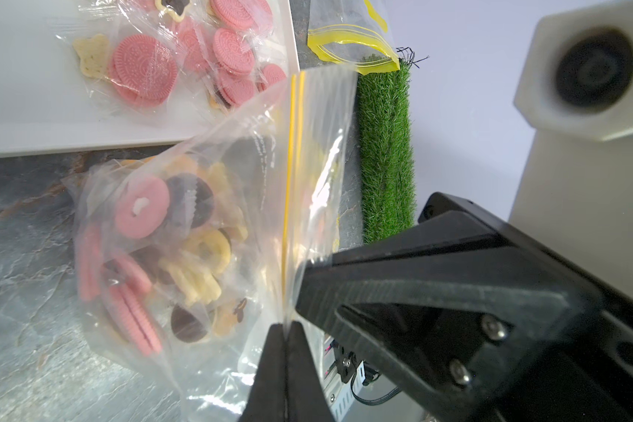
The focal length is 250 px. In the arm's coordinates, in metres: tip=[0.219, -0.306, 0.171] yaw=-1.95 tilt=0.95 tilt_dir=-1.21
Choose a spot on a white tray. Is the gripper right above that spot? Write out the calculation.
White tray: pixel (5, 102)
Spot straight below the gripper: (143, 280)
Gap right in the picture ≈ -0.083 m
Gap up in the picture ≈ 0.109 m
Picture right, in the arm's axes = (cos(yaw), sin(yaw)) = (cos(-1.95), sin(-1.95)) = (-0.370, -0.929)
Picture up, in the arm's axes = (-sin(yaw), cos(yaw)) = (0.929, -0.370)
Move = gap right × picture right + gap up × picture up = -0.083 × (-0.370, -0.929) + 0.109 × (0.929, -0.370) = (0.132, 0.037) m
Goal = tip + move = (0.219, -0.306) + (0.132, 0.037) = (0.351, -0.269) m
Distance to move = √(0.132² + 0.037²) = 0.137 m
Lined up (within 0.02 m)? 0.137 ≥ 0.02, so no
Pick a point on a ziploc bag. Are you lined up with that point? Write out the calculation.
Ziploc bag: pixel (349, 35)
Spot straight below the gripper: (143, 280)
Gap right in the picture ≈ 0.232 m
Gap up in the picture ≈ 0.287 m
Picture right, in the arm's axes = (cos(yaw), sin(yaw)) = (cos(-1.95), sin(-1.95)) = (-0.370, -0.929)
Picture up, in the arm's axes = (-sin(yaw), cos(yaw)) = (0.929, -0.370)
Move = gap right × picture right + gap up × picture up = 0.232 × (-0.370, -0.929) + 0.287 × (0.929, -0.370) = (0.181, -0.322) m
Goal = tip + move = (0.219, -0.306) + (0.181, -0.322) = (0.400, -0.628) m
Distance to move = √(0.181² + (-0.322)²) = 0.369 m
Lined up (within 0.02 m)? 0.369 ≥ 0.02, so no
